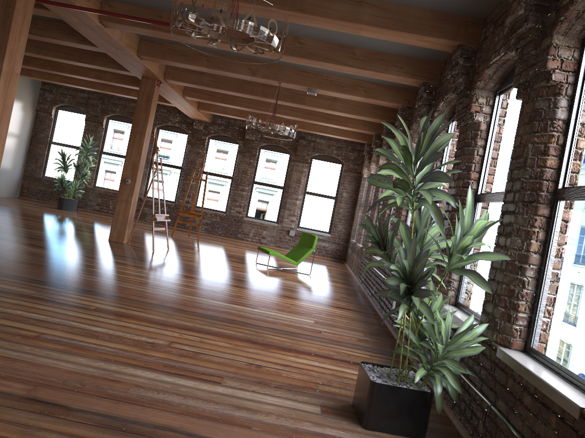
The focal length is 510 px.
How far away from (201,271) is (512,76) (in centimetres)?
539

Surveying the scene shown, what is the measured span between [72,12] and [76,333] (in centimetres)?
407

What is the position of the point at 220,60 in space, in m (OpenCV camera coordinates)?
(-1.12, -2.09, 7.81)

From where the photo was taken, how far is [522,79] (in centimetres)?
354

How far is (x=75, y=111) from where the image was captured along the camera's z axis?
14.4 meters

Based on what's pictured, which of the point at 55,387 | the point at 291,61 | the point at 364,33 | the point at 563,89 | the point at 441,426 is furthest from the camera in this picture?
the point at 291,61

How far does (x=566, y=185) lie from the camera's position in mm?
3126

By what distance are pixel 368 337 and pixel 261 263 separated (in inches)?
184

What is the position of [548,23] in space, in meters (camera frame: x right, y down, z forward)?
(1.66, -1.12, 3.28)

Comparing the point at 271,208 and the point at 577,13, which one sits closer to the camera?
the point at 577,13

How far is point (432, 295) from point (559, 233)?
0.84m

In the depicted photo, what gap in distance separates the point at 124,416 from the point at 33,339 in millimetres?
1290

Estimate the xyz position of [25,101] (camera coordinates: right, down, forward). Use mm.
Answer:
(-7218, -2541, 13677)

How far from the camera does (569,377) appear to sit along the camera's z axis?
2.63 metres

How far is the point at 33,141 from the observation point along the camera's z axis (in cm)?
1427

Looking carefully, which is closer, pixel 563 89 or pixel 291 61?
pixel 563 89

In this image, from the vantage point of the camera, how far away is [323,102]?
923 cm

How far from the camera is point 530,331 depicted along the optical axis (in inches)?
123

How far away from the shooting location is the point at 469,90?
189 inches

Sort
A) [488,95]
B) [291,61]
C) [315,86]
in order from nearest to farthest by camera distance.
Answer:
[488,95]
[291,61]
[315,86]

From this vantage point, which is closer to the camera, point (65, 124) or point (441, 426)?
point (441, 426)

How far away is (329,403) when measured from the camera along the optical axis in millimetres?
3532

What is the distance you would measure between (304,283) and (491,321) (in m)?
5.56
